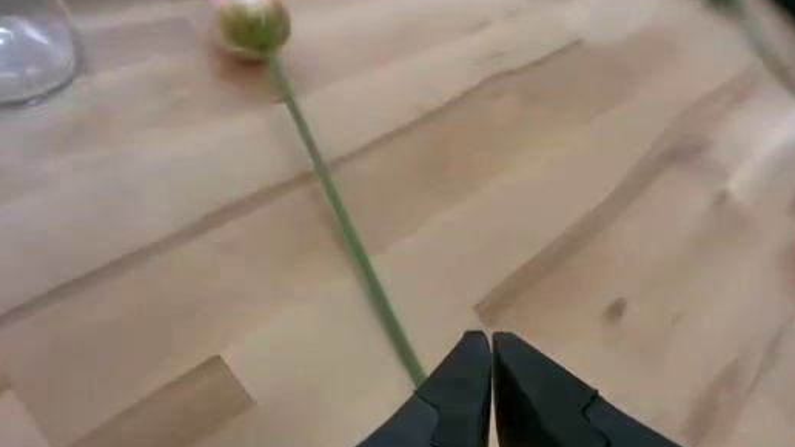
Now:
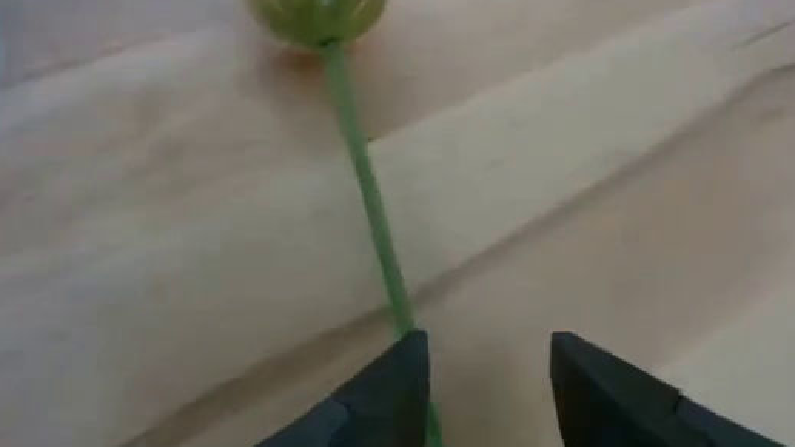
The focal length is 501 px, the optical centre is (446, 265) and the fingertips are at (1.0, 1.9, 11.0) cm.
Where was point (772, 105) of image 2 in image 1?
[500, 89]
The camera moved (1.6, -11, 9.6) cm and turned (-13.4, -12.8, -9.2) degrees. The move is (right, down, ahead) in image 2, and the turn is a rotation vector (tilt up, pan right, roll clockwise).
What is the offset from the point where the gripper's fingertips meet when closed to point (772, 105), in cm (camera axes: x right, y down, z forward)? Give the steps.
In image 1: (500, 89)
Lens distortion: small
Corrected for the turn = (500, 89) rotated by (13.4, 12.8, 9.2) degrees = (677, -50)
Parallax in y = -50 - 105 = -155 px
Pixels from centre = -50 - 265 = -315 px
Depth = (focal length × move down - pixels from centre × move ahead) / parallax = (501 × (-11) - (-315) × 9.6) / (-155) = (-5511 - (-3024)) / (-155) = -2487 / (-155) = 16.0 cm
Right of the camera = (x - centre x) × depth / focal length = (772 - 446) × 16.0 / 501 = 10.4 cm
Down from the camera = (y - centre y) × depth / focal length = (105 - 265) × 16.0 / 501 = -5.1 cm
Offset = (right, down, depth) - fingertips = (10.4, -5.1, 16.0) - (1.0, 1.9, 11.0) = (9.4, -7.0, 5.0) cm
Between the fingers? no
